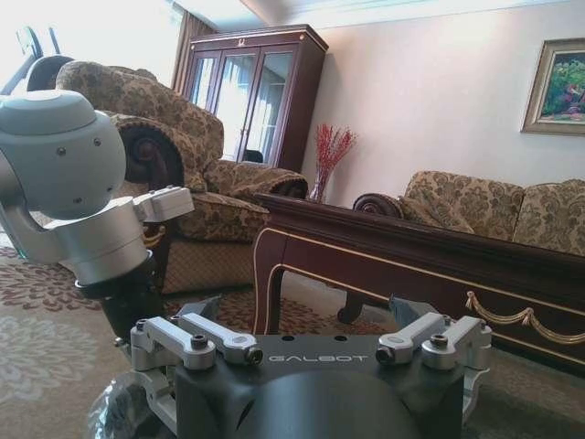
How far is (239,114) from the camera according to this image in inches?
140.86

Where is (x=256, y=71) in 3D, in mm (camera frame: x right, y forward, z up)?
(-296, 3430, 1446)

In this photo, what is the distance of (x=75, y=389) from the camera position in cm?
77.4

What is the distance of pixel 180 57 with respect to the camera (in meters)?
4.030

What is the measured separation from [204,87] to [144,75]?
2015 mm

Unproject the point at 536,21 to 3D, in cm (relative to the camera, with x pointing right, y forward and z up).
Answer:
(180.1, 255.8, 145.1)

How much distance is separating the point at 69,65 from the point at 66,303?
103.7cm

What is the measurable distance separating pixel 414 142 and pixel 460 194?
0.704 meters

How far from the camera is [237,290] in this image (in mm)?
1796

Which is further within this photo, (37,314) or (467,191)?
(467,191)

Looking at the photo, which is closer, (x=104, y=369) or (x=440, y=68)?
(x=104, y=369)

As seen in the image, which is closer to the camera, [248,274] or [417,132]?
[248,274]

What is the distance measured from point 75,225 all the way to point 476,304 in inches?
30.80

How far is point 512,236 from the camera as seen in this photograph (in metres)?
2.245

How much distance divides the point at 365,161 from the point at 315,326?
2029mm

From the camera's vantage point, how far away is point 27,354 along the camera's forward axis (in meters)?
0.861

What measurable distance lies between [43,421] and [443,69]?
3245 mm

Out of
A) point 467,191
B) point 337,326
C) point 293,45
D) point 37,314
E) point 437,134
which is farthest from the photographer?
point 293,45

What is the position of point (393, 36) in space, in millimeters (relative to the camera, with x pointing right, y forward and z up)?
(942, 3140, 1647)

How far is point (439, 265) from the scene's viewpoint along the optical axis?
0.816 meters

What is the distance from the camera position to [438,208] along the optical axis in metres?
2.115

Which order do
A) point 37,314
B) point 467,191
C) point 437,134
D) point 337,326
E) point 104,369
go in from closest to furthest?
1. point 104,369
2. point 37,314
3. point 337,326
4. point 467,191
5. point 437,134

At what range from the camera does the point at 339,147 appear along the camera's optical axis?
10.651 ft
